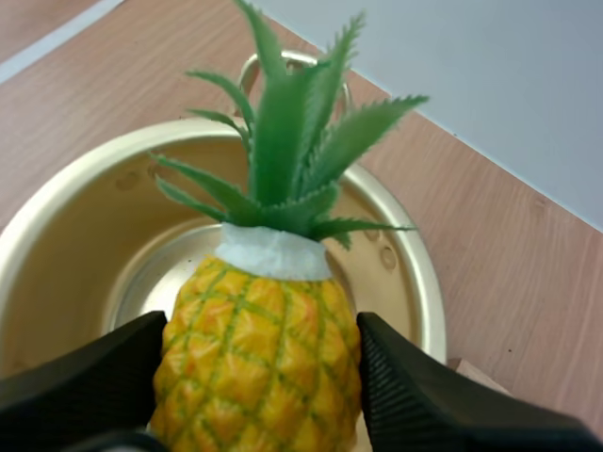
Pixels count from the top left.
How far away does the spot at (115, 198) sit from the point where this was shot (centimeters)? 15.5 cm
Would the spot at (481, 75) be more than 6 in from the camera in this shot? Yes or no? yes
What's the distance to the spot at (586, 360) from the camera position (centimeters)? 21.9 cm
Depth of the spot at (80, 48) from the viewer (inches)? 9.7 in
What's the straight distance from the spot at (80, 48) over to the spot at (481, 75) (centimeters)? 29.6 cm
